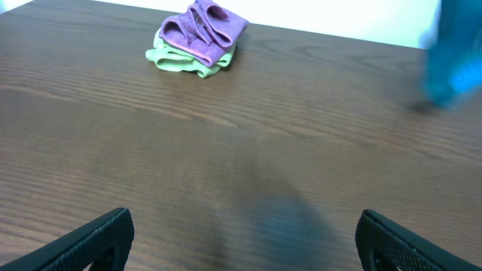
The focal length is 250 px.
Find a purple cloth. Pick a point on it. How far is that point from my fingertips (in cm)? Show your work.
Where the fingertips would meet: at (240, 222), depth ≈ 9.5 cm
Purple cloth: at (203, 31), depth ≈ 36.3 cm
Forward = object depth − fingertip depth = 36.3 − 9.5 = 26.8 cm
Right of the fingertips ≈ -5.7 cm
Down from the fingertips ≈ -18.9 cm
Total distance = √(forward² + right² + down²) = √(26.8² + (-5.7)² + (-18.9)²) = 33.3 cm
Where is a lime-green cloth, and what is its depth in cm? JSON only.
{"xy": [173, 60], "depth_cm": 37.8}
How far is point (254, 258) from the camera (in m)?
0.211
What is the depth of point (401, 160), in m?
0.306
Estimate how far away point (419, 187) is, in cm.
27.9
